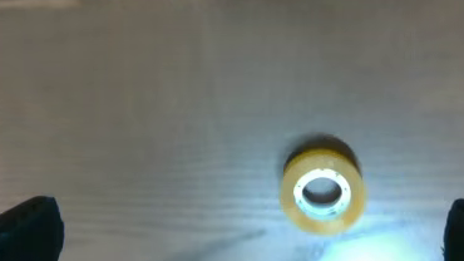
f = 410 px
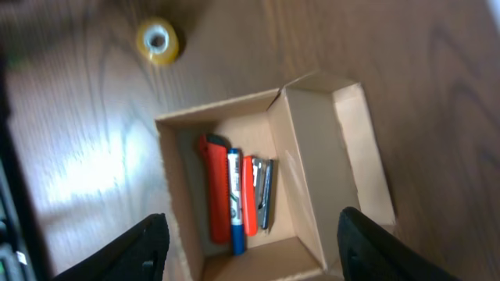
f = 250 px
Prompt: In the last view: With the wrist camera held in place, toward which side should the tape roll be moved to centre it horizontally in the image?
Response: right

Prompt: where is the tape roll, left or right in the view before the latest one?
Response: right

